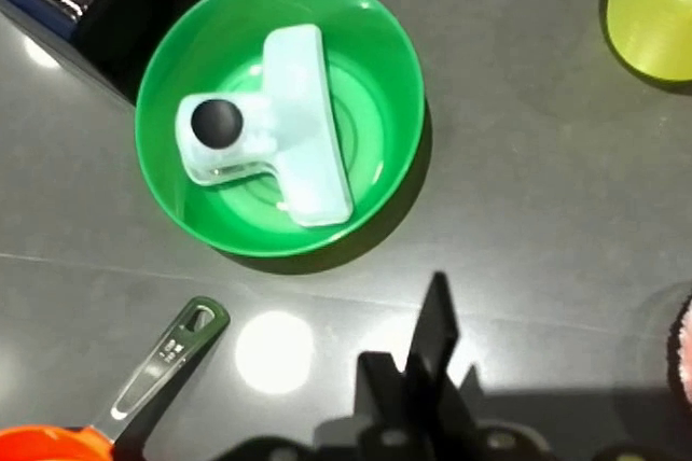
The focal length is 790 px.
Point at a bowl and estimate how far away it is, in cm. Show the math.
Location: (207, 59)
Opposite edges: (136, 114), (423, 114)
Span in the image = 423 - 136 = 287 px
Physical span ~ 12.2 cm
Distance = focal length * physical span / span in the image = 790 * 12.2 / 287 = 33.6 cm
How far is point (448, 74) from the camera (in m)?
0.36
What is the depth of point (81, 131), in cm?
40.1
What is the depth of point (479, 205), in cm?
34.7
